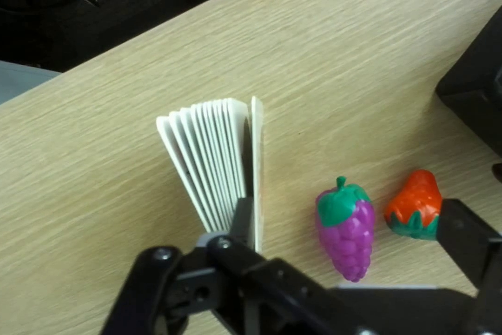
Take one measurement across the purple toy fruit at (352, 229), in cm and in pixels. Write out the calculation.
Real size ≈ 3.8 cm
Endpoints: (317, 229), (373, 229)
Size in the image = 373 - 317 = 56 px
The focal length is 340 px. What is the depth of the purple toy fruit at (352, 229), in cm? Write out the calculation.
Depth = focal length × real size / size in the image = 340 × 3.8 / 56 = 23.1 cm
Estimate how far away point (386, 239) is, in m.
0.28
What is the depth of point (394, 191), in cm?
27.2
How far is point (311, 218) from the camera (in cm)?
27.4
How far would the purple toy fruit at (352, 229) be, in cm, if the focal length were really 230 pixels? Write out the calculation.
Depth = focal length × real size / size in the image = 230 × 3.8 / 56 = 15.6 cm
